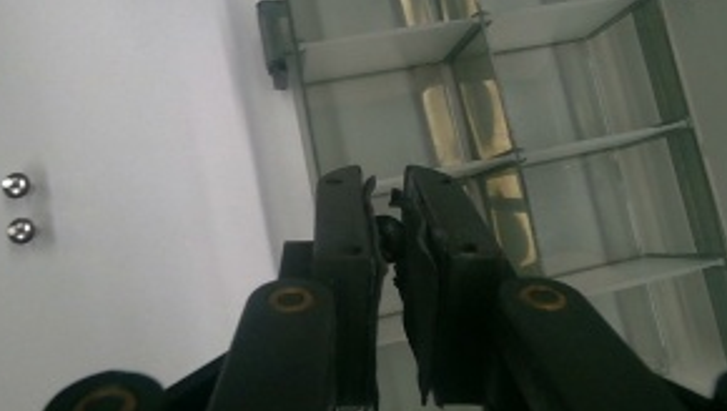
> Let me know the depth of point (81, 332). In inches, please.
about 7.7in
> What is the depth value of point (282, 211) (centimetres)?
about 21.0cm
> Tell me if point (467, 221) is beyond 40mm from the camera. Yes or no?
yes
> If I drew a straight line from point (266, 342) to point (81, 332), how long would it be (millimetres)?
about 165mm
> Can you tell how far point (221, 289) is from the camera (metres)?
about 0.205m
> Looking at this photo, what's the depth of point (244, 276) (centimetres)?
about 20.7cm
